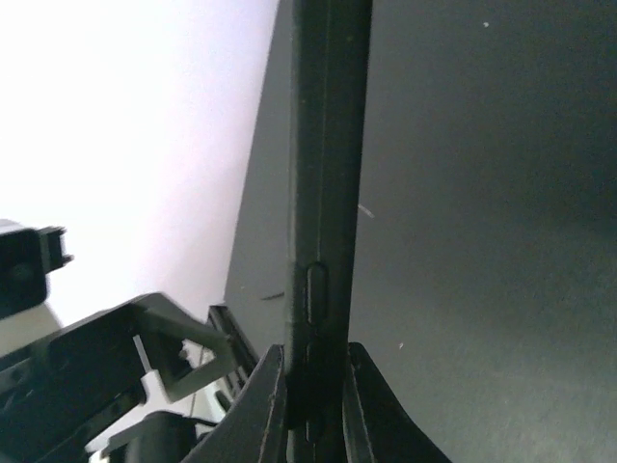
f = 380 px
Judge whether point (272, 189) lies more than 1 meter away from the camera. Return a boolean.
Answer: False
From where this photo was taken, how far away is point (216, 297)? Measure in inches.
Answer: 27.5 inches
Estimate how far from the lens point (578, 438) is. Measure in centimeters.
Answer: 15.8 centimeters
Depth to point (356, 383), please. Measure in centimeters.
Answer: 7.0 centimeters
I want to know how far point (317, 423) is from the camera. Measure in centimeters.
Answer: 7.5 centimeters
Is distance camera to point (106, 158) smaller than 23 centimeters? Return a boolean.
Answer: False
